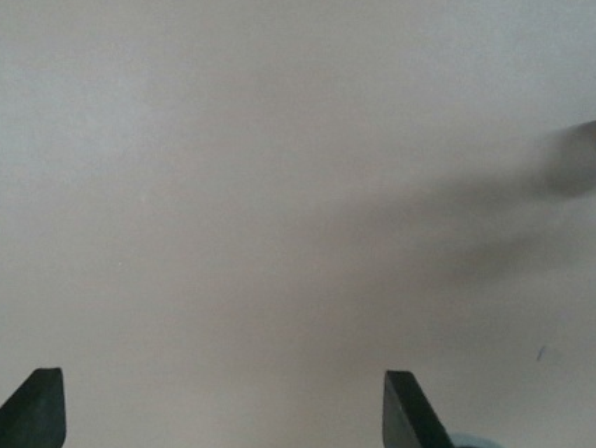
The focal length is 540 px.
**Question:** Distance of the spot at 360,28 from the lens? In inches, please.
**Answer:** The camera is 22.6 in from the spot at 360,28.

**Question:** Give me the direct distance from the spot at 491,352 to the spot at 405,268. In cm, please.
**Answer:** Straight line: 14.4 cm.

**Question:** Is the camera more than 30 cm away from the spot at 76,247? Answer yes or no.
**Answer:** Yes.

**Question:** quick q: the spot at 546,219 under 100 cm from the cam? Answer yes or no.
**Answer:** Yes.

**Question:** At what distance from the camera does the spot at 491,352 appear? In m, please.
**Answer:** The depth is 0.648 m.

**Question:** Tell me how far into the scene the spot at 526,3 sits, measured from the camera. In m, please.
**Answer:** I'd say 0.583 m.

